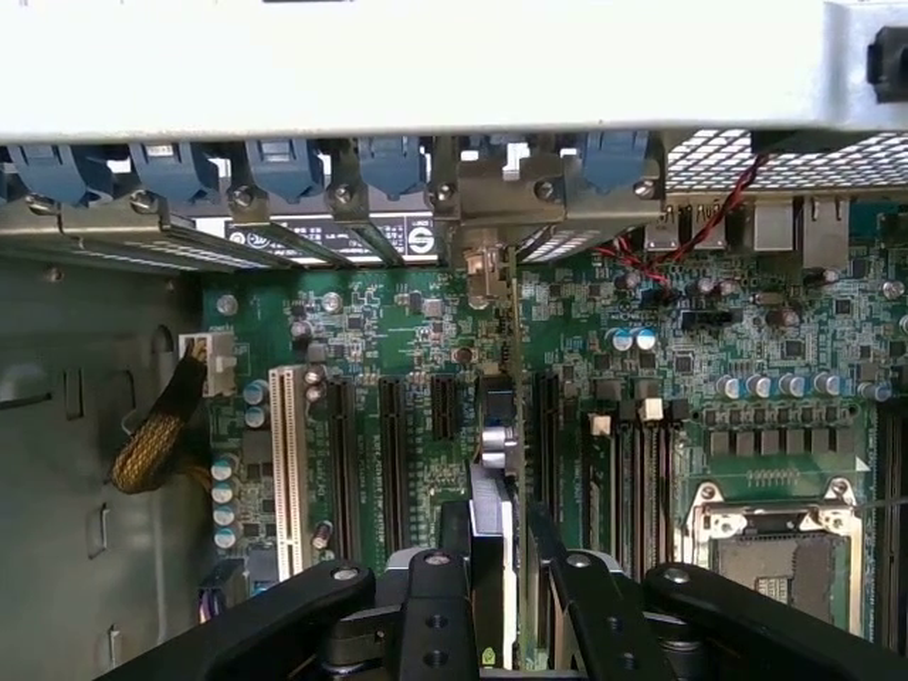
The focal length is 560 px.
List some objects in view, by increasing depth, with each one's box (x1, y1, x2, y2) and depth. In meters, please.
blue plastic clip: [9, 145, 114, 206], 0.099 m
blue plastic clip: [245, 139, 325, 204], 0.100 m
blue plastic clip: [129, 142, 218, 204], 0.100 m
blue plastic clip: [577, 132, 648, 193], 0.101 m
blue plastic clip: [359, 136, 427, 200], 0.101 m
green computer motherboard: [204, 206, 908, 637], 0.222 m

